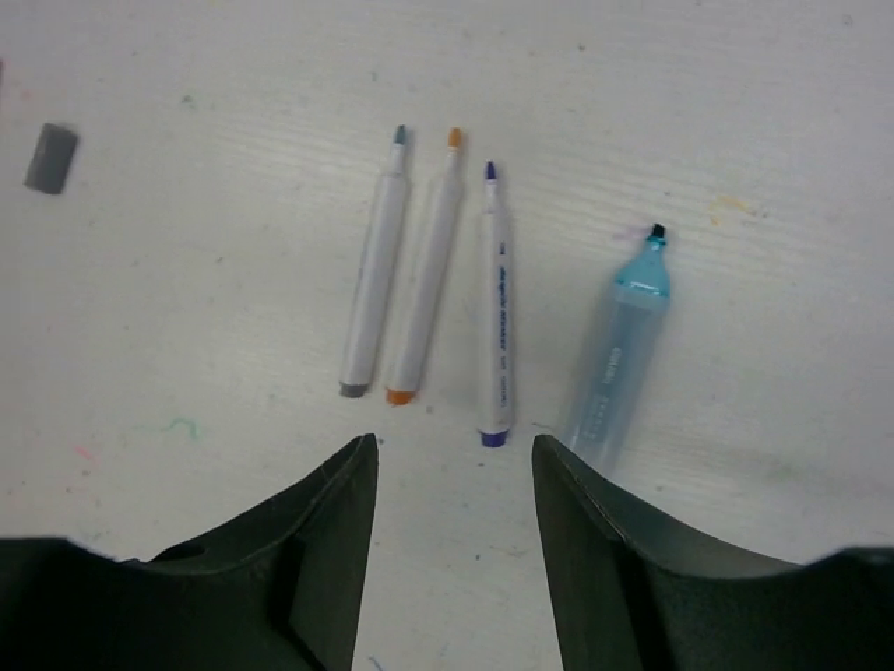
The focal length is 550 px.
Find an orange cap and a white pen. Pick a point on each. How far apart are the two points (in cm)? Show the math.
Orange cap: at (396, 397), depth: about 22.7 cm
White pen: at (386, 217), depth: about 21.6 cm
Gap across the image: about 7.2 cm
Depth gap = 22.7 - 21.6 = 1.1 cm
Straight-line distance = sqrt(gap across the image^2 + depth gap^2) = sqrt(7.2^2 + 1.1^2) = 7.3 cm
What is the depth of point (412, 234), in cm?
22.3
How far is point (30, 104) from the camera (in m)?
0.251
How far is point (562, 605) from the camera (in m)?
0.111
